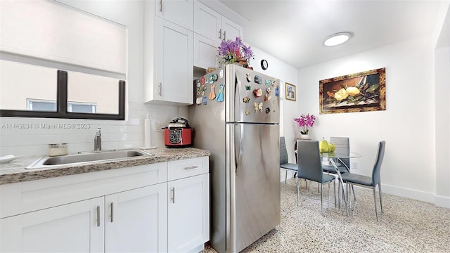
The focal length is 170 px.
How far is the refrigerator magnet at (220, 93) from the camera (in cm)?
155.8
